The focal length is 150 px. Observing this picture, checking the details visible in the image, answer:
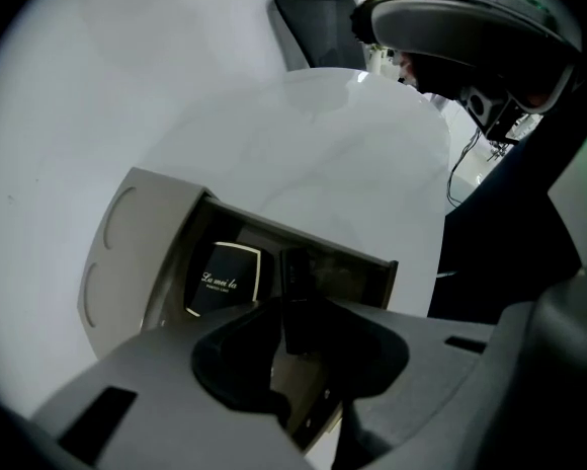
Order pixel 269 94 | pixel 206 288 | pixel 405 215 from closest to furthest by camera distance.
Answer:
pixel 206 288 → pixel 405 215 → pixel 269 94

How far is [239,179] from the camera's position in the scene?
0.17 meters

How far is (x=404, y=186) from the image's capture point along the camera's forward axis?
5.62 inches

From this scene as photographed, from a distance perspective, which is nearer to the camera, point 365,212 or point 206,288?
point 206,288

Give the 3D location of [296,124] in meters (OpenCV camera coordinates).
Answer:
(0.003, -0.163, 0.191)

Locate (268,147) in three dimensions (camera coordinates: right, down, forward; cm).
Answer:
(-3.4, -11.6, 18.2)

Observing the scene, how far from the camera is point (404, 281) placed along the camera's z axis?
0.384 ft

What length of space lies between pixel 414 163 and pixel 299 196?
15.8cm

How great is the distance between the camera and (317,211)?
14.6 centimetres

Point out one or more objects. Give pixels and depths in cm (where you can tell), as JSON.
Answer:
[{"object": "box", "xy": [128, 243]}, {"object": "slim dark makeup stick", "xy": [297, 292]}, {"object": "compact", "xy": [223, 278], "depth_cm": 11.1}]

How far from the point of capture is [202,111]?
0.25 m

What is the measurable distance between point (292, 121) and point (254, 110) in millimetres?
87

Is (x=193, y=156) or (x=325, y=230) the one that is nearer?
(x=325, y=230)

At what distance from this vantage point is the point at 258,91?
24.5cm

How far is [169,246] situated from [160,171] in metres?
0.21

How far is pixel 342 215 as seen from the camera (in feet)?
0.47

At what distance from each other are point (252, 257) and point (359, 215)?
0.348ft

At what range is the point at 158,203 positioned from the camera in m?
0.11
